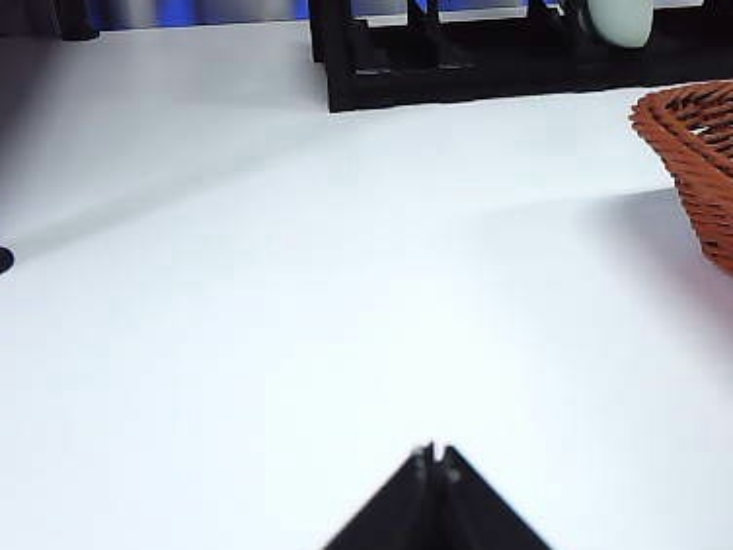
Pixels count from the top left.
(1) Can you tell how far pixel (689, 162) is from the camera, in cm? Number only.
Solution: 34.4
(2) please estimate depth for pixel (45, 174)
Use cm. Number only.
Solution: 49.1
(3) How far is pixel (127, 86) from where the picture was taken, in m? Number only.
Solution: 0.606
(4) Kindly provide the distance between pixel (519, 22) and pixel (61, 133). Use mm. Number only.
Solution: 325
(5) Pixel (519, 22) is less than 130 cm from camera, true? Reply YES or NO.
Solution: YES.
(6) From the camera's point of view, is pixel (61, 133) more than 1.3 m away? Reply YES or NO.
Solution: NO.
